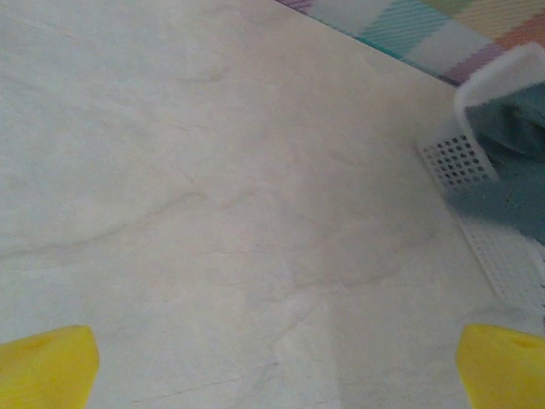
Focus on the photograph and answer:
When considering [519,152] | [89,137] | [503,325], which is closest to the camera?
[89,137]

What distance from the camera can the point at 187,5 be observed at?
39.7 cm

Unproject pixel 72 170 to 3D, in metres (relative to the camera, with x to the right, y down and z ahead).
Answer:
(-0.172, -0.030, 0.312)

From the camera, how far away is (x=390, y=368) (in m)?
0.421

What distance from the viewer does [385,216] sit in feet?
1.524

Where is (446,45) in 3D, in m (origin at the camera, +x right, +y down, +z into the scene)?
(0.258, -0.235, 0.536)

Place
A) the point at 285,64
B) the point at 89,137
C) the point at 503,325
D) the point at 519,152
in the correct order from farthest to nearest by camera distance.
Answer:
the point at 503,325 > the point at 285,64 > the point at 519,152 > the point at 89,137

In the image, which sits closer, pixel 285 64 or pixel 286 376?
pixel 286 376

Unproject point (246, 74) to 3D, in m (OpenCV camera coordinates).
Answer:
(-0.030, -0.147, 0.412)

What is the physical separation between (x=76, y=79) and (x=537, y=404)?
378mm

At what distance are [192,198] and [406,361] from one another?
319 millimetres

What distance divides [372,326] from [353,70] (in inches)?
13.09

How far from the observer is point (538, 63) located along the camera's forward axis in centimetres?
53.6

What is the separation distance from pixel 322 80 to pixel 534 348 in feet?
1.416

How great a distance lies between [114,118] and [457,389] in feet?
1.687

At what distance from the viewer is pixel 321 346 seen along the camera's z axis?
385mm

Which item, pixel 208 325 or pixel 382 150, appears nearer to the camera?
pixel 208 325

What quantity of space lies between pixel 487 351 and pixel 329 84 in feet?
1.409

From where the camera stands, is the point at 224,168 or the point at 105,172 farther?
the point at 224,168

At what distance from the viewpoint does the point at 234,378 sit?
0.337m

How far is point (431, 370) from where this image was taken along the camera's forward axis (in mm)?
449

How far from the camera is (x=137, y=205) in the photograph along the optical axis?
33.0cm

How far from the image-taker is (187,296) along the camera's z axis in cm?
33.3
